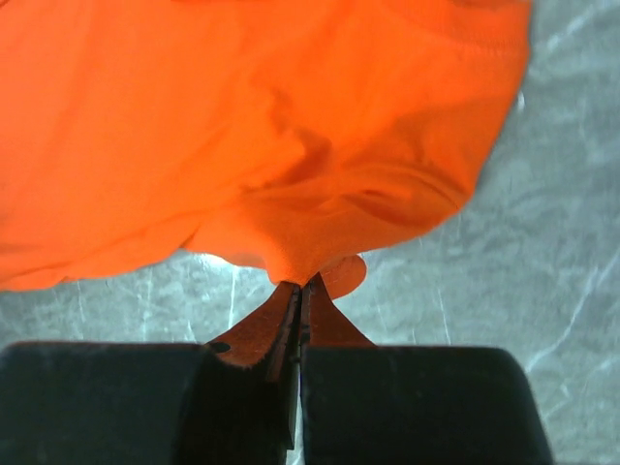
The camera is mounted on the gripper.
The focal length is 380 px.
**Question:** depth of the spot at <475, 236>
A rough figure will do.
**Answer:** 9 in

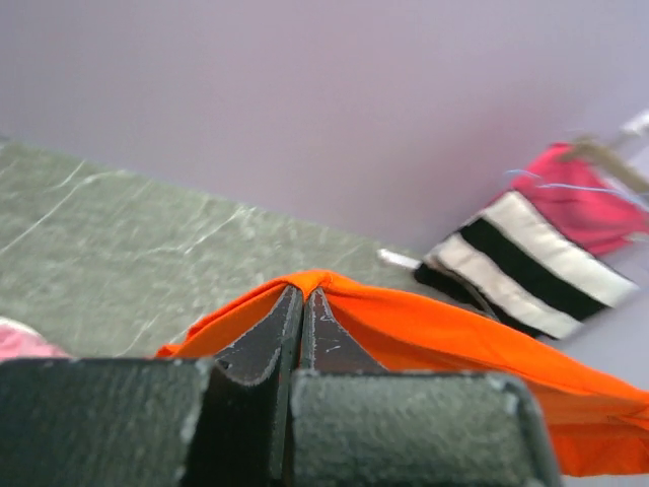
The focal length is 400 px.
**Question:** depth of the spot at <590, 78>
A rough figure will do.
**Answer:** 27 in

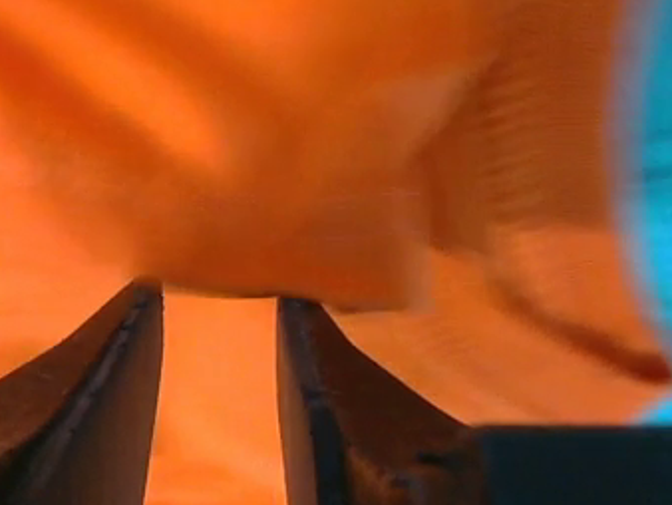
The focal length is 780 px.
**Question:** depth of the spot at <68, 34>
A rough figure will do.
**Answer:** 5 in

